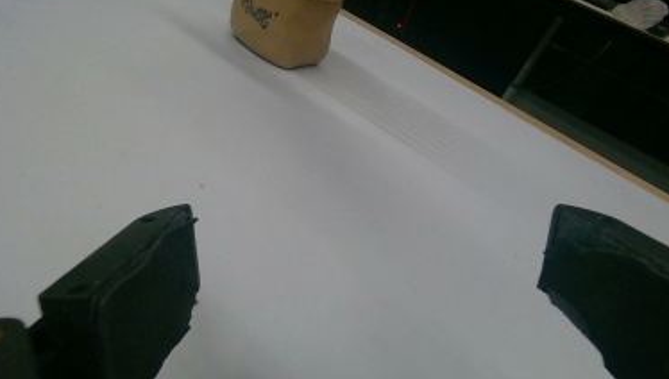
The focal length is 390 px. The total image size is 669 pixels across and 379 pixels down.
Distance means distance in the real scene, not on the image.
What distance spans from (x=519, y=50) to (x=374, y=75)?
138.6cm

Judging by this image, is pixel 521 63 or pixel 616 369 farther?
pixel 521 63

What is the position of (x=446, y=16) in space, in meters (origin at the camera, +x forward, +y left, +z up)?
(1.691, -0.487, 0.751)

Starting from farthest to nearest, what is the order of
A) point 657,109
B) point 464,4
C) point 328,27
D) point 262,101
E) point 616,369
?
point 464,4, point 657,109, point 328,27, point 262,101, point 616,369

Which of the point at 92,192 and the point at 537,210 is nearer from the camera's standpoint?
the point at 92,192

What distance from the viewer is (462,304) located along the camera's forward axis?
183 mm

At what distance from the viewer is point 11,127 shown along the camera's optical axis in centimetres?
17.7

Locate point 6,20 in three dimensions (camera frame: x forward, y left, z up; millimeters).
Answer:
(241, 202, 104)

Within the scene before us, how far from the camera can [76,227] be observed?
149mm

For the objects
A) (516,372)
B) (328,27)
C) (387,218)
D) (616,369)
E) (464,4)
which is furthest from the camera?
(464,4)

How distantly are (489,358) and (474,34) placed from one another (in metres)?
1.687

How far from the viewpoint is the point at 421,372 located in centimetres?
14.9

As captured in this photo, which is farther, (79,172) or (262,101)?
(262,101)

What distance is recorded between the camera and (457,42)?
5.458 ft

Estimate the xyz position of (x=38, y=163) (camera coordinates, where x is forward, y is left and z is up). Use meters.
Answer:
(0.167, 0.127, 0.011)

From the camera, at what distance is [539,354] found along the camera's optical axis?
0.573 feet

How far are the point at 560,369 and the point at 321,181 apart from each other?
147mm

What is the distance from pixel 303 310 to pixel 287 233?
0.133 feet

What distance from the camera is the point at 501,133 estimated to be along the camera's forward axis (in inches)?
14.31

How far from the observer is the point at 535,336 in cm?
18.2

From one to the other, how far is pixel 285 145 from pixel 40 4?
0.668 ft

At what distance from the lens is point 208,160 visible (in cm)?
20.3

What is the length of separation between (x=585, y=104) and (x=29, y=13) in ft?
5.670
